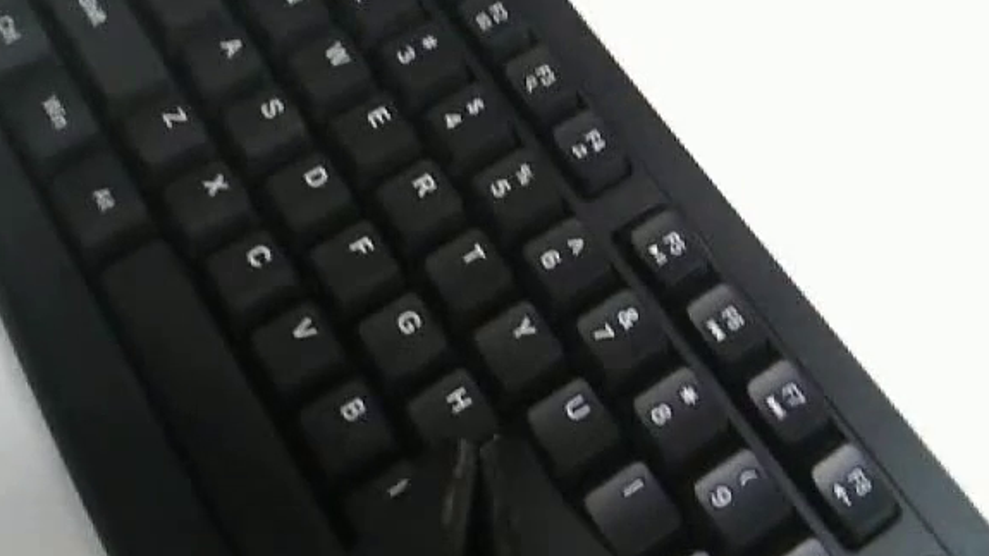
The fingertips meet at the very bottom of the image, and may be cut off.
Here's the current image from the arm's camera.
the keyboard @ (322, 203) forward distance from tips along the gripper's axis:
7.5 centimetres
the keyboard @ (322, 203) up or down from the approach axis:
Up
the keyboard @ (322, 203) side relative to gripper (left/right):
Left
